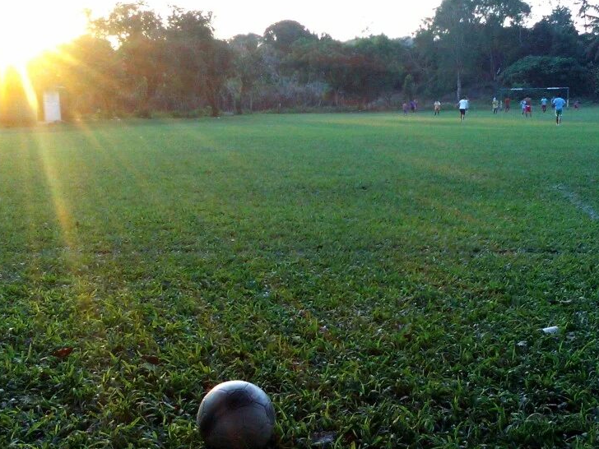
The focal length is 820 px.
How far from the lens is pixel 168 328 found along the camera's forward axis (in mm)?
5181

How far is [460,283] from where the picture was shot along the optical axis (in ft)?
20.7

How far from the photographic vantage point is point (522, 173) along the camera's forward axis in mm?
14667

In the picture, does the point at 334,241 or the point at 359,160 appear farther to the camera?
the point at 359,160

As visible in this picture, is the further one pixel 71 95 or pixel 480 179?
pixel 71 95

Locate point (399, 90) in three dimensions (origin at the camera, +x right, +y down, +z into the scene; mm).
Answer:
(9225, -12295, 75290)

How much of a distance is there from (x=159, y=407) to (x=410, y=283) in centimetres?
287

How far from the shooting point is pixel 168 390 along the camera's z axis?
4203 millimetres

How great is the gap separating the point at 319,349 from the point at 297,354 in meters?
0.16

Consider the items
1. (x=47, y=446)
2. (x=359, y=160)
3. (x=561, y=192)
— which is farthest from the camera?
(x=359, y=160)

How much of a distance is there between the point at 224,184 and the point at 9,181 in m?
3.74

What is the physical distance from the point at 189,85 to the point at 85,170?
1544 inches

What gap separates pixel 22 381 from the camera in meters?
4.35

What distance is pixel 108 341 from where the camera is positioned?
4.98m

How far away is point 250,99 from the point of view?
62.3 m

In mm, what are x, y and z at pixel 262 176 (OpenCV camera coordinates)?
(-644, -853, 14654)

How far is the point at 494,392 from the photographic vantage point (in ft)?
13.3

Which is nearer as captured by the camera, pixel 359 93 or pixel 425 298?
pixel 425 298

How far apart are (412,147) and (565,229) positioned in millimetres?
13157

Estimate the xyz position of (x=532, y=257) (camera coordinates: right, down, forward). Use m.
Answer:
(2.10, 0.30, 7.24)

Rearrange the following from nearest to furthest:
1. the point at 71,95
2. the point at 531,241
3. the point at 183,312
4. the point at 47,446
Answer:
the point at 47,446 → the point at 183,312 → the point at 531,241 → the point at 71,95

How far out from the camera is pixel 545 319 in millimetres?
5263

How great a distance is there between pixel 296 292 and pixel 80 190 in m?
7.57
